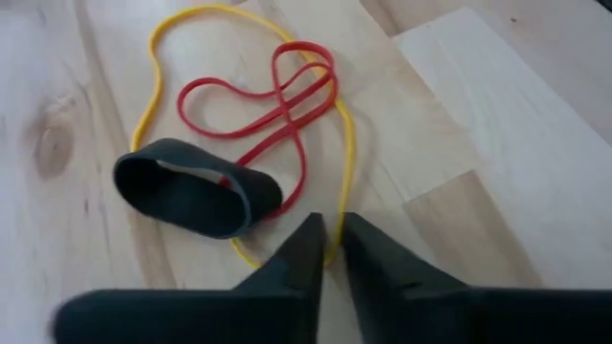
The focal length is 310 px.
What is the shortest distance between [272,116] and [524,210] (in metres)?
0.098

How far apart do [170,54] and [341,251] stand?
0.375ft

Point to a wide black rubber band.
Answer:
(192,195)

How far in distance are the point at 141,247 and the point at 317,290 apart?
0.074 m

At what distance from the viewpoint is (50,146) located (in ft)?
0.416

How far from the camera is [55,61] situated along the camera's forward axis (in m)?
0.142

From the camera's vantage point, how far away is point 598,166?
11.0 centimetres

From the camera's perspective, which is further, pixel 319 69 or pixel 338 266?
pixel 319 69

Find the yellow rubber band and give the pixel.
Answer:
(349, 143)

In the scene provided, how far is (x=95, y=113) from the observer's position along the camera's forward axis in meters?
0.131

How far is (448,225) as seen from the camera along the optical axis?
0.348 ft

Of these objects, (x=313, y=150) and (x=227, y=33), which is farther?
(x=227, y=33)

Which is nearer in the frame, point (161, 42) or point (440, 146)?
point (440, 146)

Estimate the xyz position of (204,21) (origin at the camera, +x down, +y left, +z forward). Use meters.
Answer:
(-0.072, 0.049, 0.145)

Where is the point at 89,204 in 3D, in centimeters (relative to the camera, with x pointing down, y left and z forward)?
(1.2, 8.3, 11.7)

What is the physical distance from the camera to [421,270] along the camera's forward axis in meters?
0.065

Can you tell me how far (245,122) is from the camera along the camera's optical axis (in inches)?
4.91

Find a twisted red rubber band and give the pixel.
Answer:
[278,99]

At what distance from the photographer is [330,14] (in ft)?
0.464

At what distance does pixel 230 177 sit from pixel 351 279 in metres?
0.047
